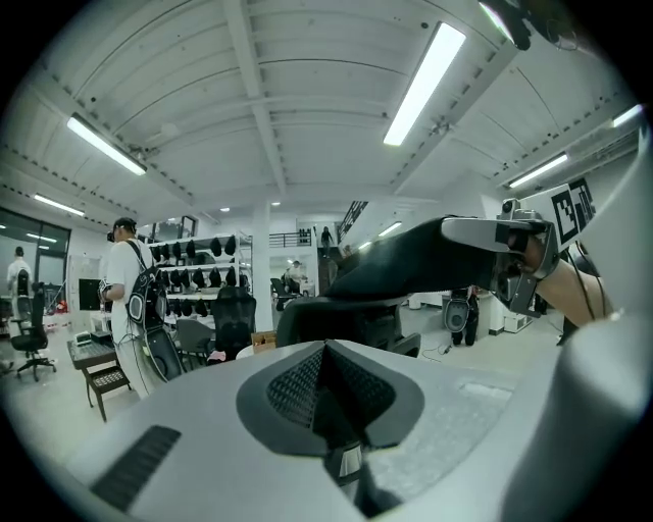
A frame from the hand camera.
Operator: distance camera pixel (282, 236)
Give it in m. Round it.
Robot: 8.0 meters
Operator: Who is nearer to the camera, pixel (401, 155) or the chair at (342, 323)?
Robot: the chair at (342, 323)
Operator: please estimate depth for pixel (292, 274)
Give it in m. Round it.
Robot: 4.9 meters
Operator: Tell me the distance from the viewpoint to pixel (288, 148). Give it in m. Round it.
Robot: 1.7 meters
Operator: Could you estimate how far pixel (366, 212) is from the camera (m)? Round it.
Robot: 4.0 meters
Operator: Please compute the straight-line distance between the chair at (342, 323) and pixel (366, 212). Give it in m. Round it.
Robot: 4.1 meters
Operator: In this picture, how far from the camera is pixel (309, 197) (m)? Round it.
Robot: 2.6 meters
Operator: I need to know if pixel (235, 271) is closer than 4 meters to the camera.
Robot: yes
